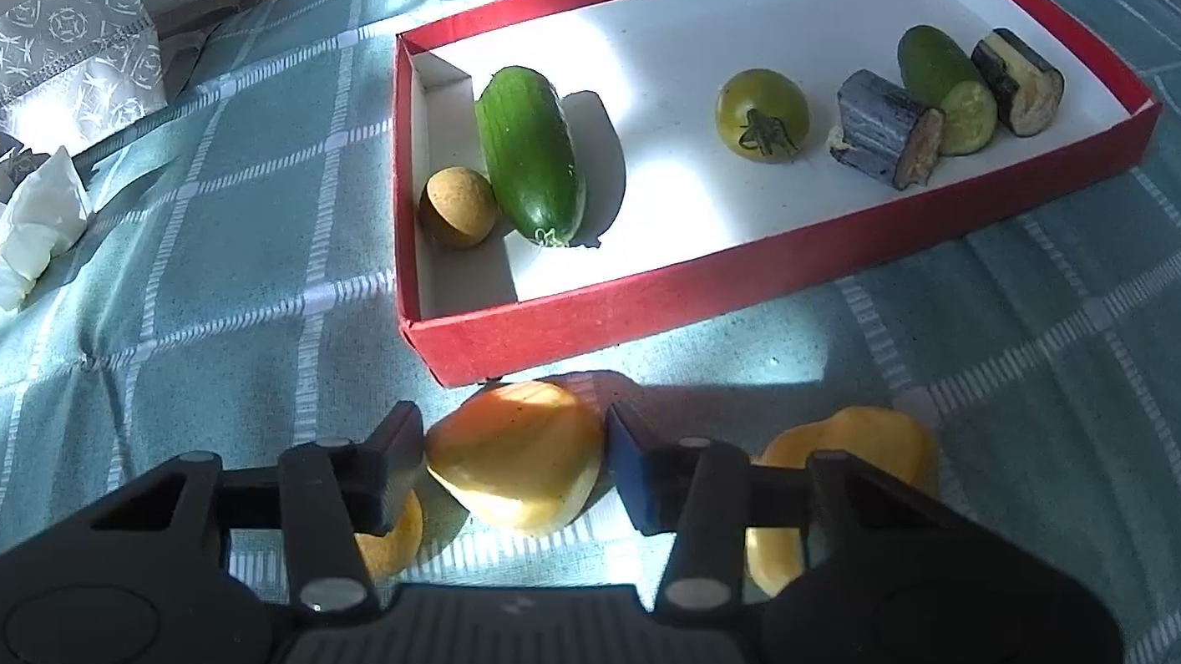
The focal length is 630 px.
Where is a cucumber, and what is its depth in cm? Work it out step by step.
Pixel: (538, 185)
Edges: (487, 172), (571, 145)
Apparent size = √((571 − 487)² + (172 − 145)²) = 88 px
Real size ≈ 2.9 cm
Depth = focal length × real size / apparent size = 630 × 2.9 / 88 = 20.8 cm
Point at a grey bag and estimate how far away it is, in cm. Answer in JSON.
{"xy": [98, 53], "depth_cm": 34.9}
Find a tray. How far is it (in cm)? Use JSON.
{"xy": [696, 234], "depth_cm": 20.1}
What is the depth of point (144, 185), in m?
0.323
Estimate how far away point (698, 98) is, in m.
0.247
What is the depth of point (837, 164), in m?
0.205
